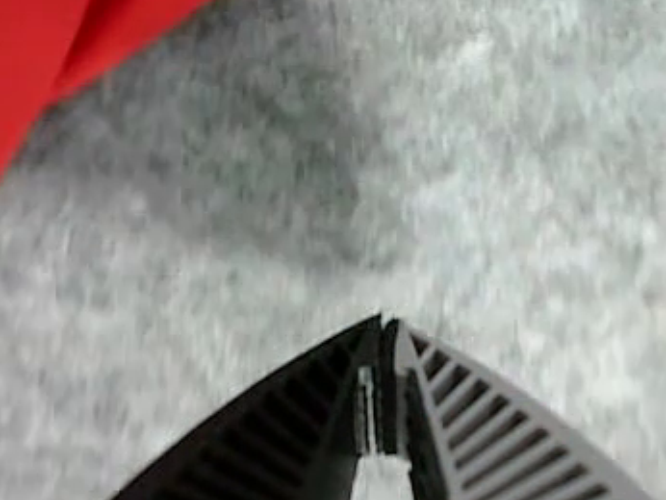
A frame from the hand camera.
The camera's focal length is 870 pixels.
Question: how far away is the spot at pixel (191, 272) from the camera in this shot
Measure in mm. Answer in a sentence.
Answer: The distance between the lens and the spot at pixel (191, 272) is 136 millimetres.

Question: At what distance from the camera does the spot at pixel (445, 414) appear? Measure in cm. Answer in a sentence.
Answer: The range from the camera to the spot at pixel (445, 414) is 10.6 centimetres.

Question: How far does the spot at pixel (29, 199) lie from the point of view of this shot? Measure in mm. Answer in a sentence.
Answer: The camera sees the spot at pixel (29, 199) at a depth of 132 millimetres.

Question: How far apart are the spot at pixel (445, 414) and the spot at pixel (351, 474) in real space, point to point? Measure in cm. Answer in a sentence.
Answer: The segment joining the spot at pixel (445, 414) and the spot at pixel (351, 474) has a length of 2.2 centimetres.

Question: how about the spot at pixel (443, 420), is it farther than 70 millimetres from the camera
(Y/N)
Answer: Y

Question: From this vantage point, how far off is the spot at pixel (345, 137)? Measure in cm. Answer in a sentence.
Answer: The distance between the lens and the spot at pixel (345, 137) is 12.7 centimetres.

